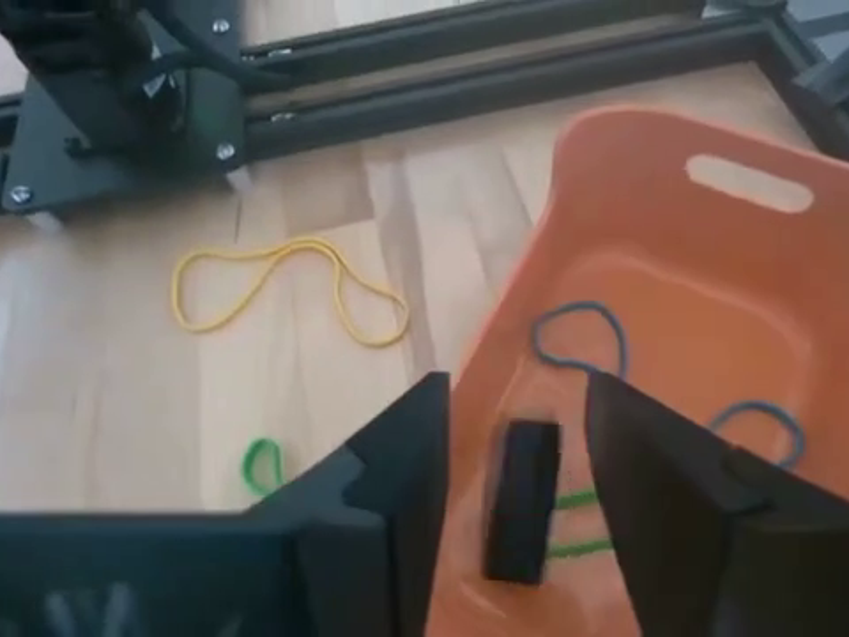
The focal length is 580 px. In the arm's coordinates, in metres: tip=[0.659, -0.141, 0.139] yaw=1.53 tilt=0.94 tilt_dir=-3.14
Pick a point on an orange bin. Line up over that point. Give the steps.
Orange bin: pixel (791, 299)
Going straight down, the gripper lands at: (505, 544)
Gap right in the image ~ 0.130 m
Gap up in the image ~ 0.098 m
Image right, in the arm's axes = (cos(yaw), sin(yaw)) = (cos(1.53), sin(1.53)) = (0.041, 0.999)
Image up, in the arm's axes = (-sin(yaw), cos(yaw)) = (-0.999, 0.041)
Move = gap right * image right + gap up * image up = 0.130 * (0.041, 0.999) + 0.098 * (-0.999, 0.041) = (-0.093, 0.134) m
Target = tip + move = (0.659, -0.141) + (-0.093, 0.134) = (0.566, -0.007) m
Distance to move = sqrt((-0.093)**2 + 0.134**2) = 0.163 m
Lined up before the move (within 0.02 m)? 0.163 >= 0.02, so no
